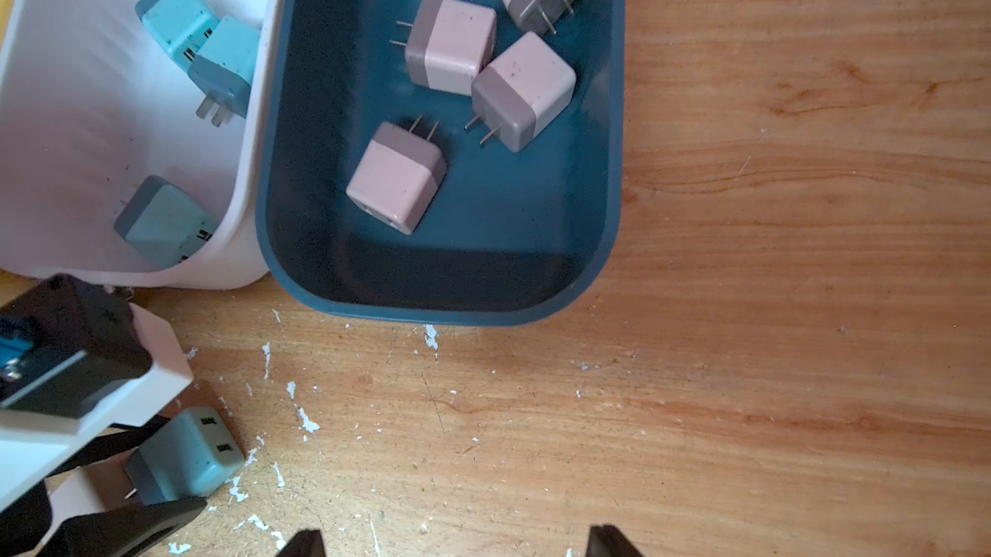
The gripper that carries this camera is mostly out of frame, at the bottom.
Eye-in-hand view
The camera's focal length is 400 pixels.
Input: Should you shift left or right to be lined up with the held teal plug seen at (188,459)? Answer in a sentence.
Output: To reach the held teal plug seen at (188,459), the hand has to go left.
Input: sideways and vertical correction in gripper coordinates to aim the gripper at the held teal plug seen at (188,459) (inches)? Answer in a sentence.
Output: The sideways and vertical offset from the gripper's axis to the held teal plug seen at (188,459) is 5.7 in left and 2.8 in down.
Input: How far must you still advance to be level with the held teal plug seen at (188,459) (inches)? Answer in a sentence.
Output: Ignoring sideways offset, the held teal plug seen at (188,459) is ahead of the fingertips along the approach axis by 3.9 in.
